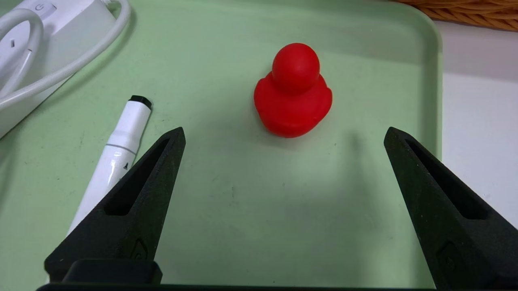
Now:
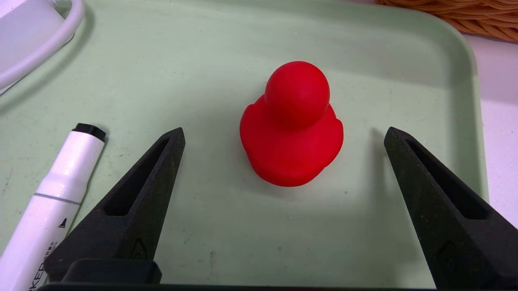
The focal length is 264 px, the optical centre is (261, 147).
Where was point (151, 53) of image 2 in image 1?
[182, 42]
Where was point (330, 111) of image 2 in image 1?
[321, 80]
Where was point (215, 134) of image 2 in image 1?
[234, 103]
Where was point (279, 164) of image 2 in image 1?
[282, 120]
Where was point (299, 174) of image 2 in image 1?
[297, 127]
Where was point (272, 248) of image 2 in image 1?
[277, 185]
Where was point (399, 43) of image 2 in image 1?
[382, 29]
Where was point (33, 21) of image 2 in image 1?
[95, 20]
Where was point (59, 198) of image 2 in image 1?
[123, 147]
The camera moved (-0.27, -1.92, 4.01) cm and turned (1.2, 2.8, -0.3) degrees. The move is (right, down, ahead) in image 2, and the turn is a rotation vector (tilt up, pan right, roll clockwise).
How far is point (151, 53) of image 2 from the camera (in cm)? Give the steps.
Same point in image 1: (182, 42)
Lens distortion: small
Corrected for the turn = (182, 42) rotated by (-1.2, -2.8, 0.3) degrees = (169, 46)
Parallax in x = 169 - 151 = 18 px
Pixels from centre = 169 - 261 = -92 px
Depth = (focal length × move right - pixels from centre × move ahead) / parallax = (264 × (-0.27) - (-92) × 4.01) / 18 = (-71.28 - (-368.92)) / 18 = 297.64 / 18 = 16.5 cm
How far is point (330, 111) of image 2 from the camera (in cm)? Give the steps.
Same point in image 1: (321, 80)
Lens distortion: small
Corrected for the turn = (321, 80) rotated by (-1.2, -2.8, 0.3) degrees = (308, 87)
Parallax in y = 87 - 111 = -24 px
Pixels from centre = 87 - 147 = -60 px
Depth = (focal length × move down - pixels from centre × move ahead) / parallax = (264 × (-1.92) - (-60) × 4.01) / (-24) = (-506.88 - (-240.6)) / (-24) = -266.28 / (-24) = 11.1 cm
